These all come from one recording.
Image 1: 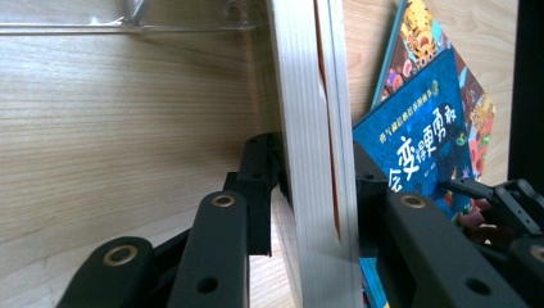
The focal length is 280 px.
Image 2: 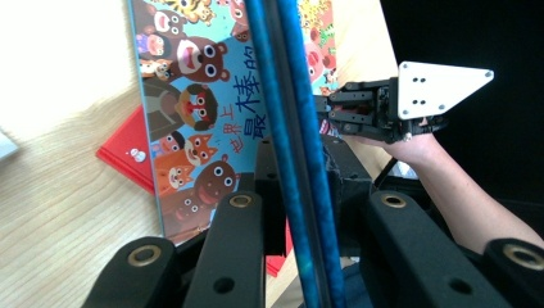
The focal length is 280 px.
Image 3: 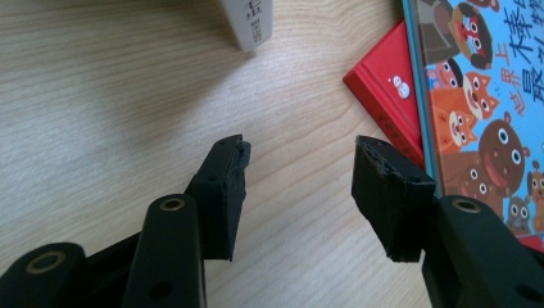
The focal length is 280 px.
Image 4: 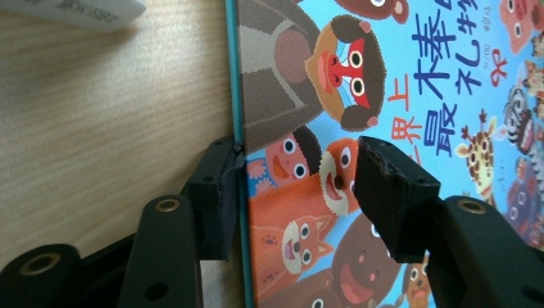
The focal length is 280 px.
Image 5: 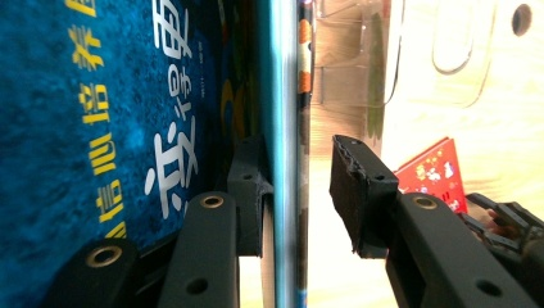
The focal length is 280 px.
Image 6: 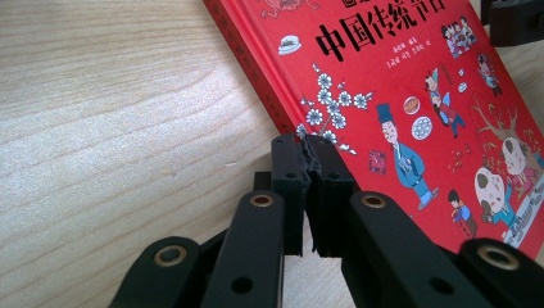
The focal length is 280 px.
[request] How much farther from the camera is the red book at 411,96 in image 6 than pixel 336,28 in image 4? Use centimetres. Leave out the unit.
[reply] 2.4
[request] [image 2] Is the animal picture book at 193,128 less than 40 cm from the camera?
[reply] Yes.
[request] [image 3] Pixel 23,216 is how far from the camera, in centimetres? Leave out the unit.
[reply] 8.8
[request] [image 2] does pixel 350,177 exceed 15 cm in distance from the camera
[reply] No.
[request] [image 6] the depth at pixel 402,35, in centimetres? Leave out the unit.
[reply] 14.0
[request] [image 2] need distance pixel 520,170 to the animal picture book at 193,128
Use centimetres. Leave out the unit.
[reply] 100.6
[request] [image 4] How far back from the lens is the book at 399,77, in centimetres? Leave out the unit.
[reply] 12.8
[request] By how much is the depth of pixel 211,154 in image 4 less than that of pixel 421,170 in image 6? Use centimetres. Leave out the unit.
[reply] 3.6
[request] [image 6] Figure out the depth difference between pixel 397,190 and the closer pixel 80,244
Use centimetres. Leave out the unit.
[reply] 2.8
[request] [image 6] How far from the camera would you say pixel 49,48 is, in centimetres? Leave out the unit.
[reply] 8.6
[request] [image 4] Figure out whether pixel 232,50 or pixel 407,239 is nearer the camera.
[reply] pixel 407,239
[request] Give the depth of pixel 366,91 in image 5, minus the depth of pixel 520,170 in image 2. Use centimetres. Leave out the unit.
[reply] -56.5
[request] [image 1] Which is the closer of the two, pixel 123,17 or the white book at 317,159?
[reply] white book at 317,159
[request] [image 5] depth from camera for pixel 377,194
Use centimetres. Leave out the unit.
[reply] 7.8
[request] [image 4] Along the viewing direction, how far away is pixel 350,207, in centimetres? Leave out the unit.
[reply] 11.2
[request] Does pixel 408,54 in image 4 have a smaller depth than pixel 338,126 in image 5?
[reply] Yes.
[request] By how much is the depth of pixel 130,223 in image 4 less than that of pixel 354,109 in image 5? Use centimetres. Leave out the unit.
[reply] 28.3
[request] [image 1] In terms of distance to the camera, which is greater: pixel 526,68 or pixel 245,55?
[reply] pixel 526,68
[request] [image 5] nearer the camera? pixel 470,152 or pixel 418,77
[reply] pixel 418,77
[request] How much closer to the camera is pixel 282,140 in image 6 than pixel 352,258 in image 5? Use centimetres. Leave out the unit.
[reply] 33.7
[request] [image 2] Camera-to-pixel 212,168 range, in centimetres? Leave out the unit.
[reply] 27.7
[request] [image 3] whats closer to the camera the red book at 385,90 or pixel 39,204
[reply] pixel 39,204
